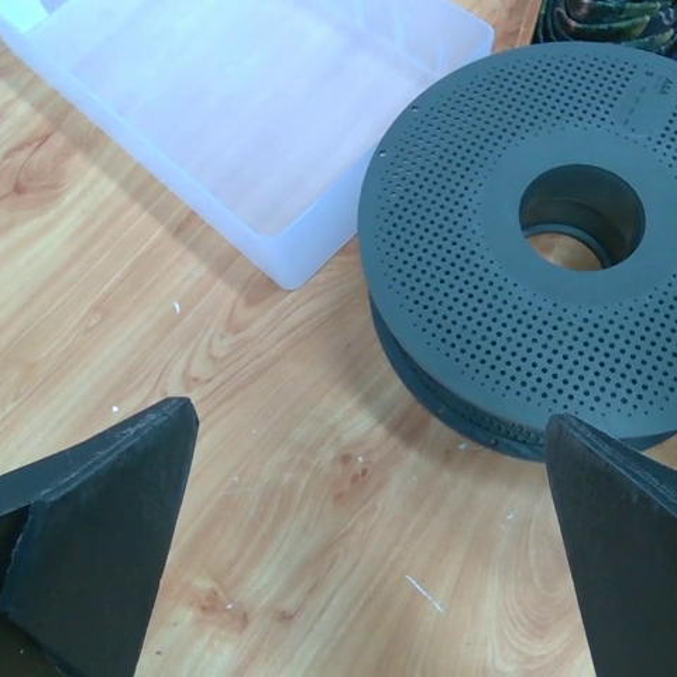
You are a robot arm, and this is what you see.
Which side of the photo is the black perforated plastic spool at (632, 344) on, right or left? right
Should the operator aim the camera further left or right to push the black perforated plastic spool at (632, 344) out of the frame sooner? left
